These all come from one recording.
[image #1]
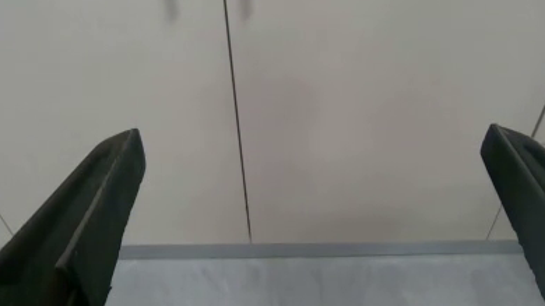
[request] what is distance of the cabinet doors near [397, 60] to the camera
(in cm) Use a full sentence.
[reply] The range from the camera to the cabinet doors near [397, 60] is 54.9 centimeters.
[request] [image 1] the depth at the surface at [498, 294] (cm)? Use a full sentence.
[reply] The depth of the surface at [498, 294] is 81.3 centimeters.
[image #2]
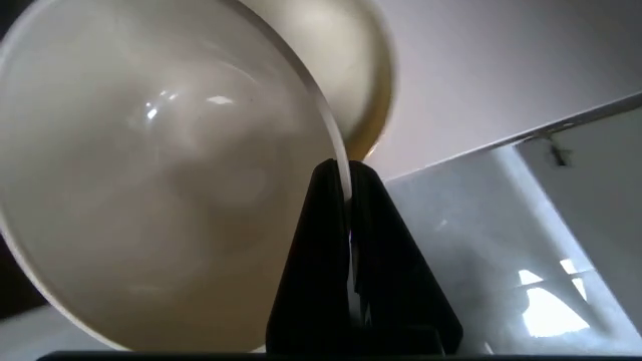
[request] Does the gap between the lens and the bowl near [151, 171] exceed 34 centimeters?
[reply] No.
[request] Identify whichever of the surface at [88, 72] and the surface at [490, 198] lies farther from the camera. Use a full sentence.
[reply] Of the two, the surface at [88, 72] and the surface at [490, 198], the farther is the surface at [490, 198].
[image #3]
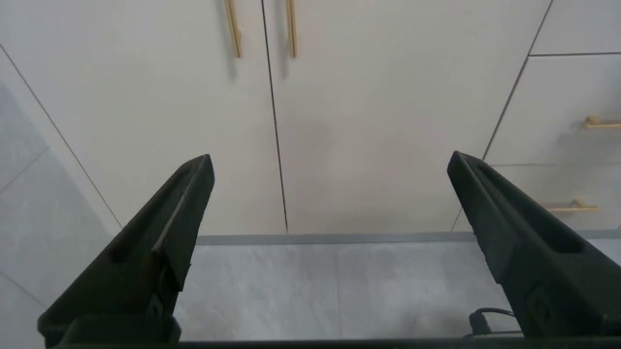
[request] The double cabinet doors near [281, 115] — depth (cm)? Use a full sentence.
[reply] The double cabinet doors near [281, 115] sit 55.9 centimeters from the camera.
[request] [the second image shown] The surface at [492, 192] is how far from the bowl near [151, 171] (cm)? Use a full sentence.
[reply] The 3D distance between the bowl near [151, 171] and the surface at [492, 192] comes to 56.8 centimeters.
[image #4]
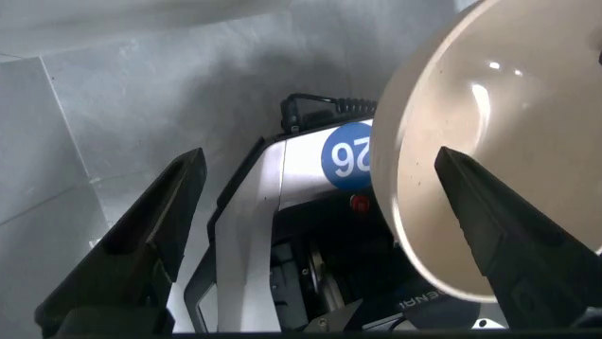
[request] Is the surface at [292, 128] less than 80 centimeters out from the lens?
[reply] Yes.
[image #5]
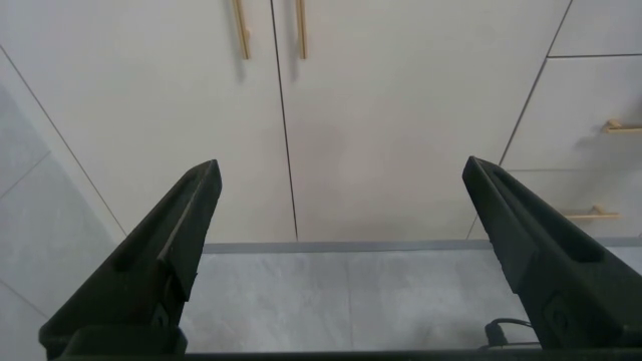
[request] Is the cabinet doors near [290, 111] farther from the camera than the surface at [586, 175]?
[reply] No.
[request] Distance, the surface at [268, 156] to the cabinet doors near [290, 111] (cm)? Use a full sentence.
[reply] distance from the surface at [268, 156] to the cabinet doors near [290, 111] is roughly 10.3 centimeters
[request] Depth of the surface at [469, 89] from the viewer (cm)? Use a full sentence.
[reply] The distance between the lens and the surface at [469, 89] is 52.4 centimeters.
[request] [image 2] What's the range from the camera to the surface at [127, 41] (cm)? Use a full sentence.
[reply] The range from the camera to the surface at [127, 41] is 15.1 centimeters.
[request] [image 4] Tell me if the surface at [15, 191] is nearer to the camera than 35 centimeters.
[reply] No.
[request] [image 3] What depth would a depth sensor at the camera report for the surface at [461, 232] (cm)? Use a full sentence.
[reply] The image puts the surface at [461, 232] at a depth of 83.7 centimeters.
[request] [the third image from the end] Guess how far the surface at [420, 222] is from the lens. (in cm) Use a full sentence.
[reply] The image puts the surface at [420, 222] at a depth of 74.8 centimeters.
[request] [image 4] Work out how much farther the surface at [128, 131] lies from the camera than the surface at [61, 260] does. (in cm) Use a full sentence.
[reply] Measured from the camera, the surface at [128, 131] sits behind the surface at [61, 260] by 9.2 centimeters.
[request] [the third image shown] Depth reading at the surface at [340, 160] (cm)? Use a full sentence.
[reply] The surface at [340, 160] lies at roughly 62.4 centimeters from the camera.
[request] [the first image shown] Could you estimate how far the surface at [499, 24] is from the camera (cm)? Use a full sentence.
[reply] Judging by eye, the surface at [499, 24] is 51.9 centimeters from the camera.
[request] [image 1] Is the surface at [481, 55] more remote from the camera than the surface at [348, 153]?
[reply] No.
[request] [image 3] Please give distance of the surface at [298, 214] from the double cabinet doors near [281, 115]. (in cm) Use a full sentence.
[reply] Measured in 3D, the distance from the surface at [298, 214] to the double cabinet doors near [281, 115] is 25.7 centimeters.
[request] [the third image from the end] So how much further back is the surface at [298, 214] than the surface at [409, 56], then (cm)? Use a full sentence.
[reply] Along the optical axis, the surface at [298, 214] is offset behind the surface at [409, 56] by 23.5 centimeters.
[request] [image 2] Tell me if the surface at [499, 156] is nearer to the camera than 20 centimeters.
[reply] No.
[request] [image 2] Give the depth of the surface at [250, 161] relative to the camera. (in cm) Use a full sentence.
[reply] The image puts the surface at [250, 161] at a depth of 18.8 centimeters.
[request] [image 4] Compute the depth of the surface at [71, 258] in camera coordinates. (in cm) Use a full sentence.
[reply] The depth of the surface at [71, 258] is 52.6 centimeters.
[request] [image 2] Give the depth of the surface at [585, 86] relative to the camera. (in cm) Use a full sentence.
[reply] From the lens, the surface at [585, 86] is about 19.5 centimeters away.
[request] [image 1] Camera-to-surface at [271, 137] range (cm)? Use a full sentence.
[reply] The surface at [271, 137] sits 62.4 centimeters from the camera.
